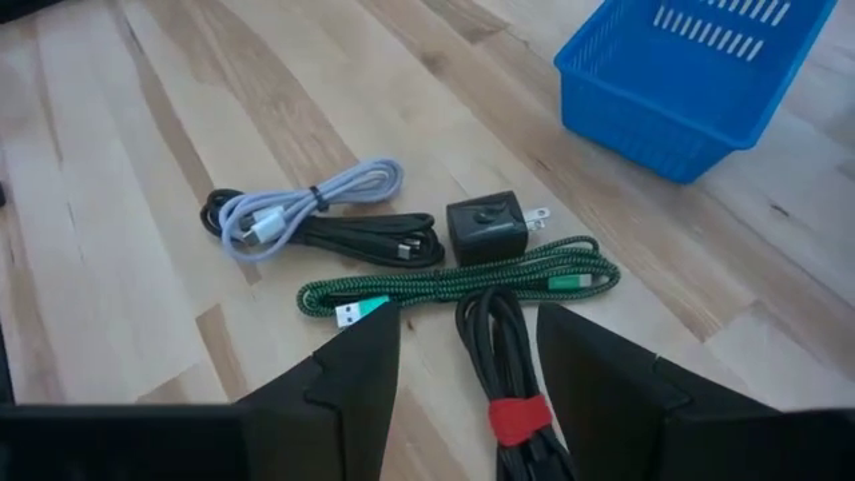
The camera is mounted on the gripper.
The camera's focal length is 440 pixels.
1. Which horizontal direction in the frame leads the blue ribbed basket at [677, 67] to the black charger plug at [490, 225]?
left
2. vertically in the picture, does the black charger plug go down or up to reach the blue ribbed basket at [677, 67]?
up
